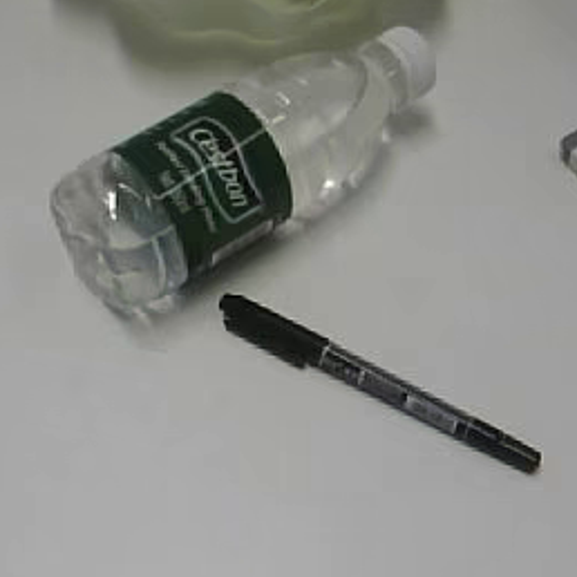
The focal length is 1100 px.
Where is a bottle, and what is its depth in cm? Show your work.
Position in the image: (278, 144)
Opposite edges: (72, 259), (433, 67)
Size in the image = √((433 − 72)² + (259 − 67)²) = 409 px
Real size ≈ 17.5 cm
Distance from the camera = focal length × real size ÷ size in the image = 1100 × 17.5 ÷ 409 = 47.1 cm
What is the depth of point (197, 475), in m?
0.40
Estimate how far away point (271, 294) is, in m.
0.45
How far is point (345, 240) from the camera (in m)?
0.47
